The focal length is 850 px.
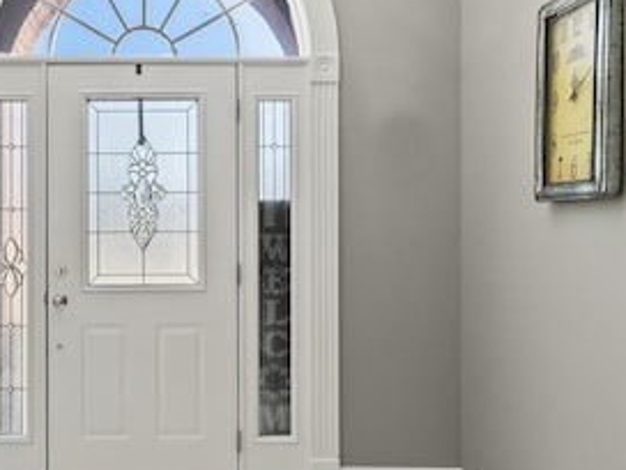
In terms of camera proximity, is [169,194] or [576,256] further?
[169,194]

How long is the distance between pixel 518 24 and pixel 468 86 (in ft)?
1.79

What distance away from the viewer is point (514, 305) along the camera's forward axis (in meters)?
3.25

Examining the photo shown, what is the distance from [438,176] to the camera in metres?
3.78

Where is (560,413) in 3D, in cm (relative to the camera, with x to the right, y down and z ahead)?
(77, 57, 287)

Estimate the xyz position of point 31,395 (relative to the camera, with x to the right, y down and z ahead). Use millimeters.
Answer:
(-1224, 697, 3583)

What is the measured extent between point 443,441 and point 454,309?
567 millimetres

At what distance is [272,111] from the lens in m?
3.73

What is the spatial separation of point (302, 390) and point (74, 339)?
101cm

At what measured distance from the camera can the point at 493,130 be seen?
135 inches

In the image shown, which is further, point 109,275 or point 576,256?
point 109,275

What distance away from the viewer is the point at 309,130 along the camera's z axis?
12.2 feet

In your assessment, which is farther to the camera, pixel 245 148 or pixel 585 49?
pixel 245 148

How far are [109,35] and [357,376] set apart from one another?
184cm

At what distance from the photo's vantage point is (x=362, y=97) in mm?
3734

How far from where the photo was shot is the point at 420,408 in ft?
12.4

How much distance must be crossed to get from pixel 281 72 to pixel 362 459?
1706 mm

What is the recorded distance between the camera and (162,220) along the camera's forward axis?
3684mm

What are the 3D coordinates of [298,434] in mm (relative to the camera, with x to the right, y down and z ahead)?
(-74, 864, 3744)

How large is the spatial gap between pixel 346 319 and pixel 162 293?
80 centimetres

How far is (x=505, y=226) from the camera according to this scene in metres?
3.32
